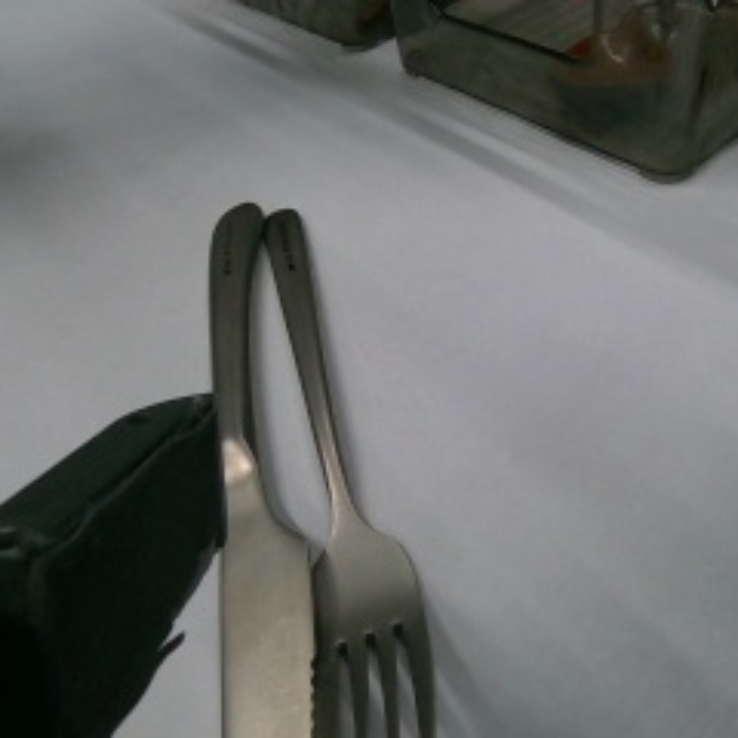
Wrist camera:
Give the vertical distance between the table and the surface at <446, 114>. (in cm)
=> 0.0 centimetres
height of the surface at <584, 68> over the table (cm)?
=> 3.0 centimetres
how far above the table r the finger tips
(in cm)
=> 4.5 centimetres
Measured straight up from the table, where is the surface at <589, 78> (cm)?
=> 2.7 centimetres
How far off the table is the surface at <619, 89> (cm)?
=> 2.7 centimetres
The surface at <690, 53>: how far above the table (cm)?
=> 4.2 centimetres
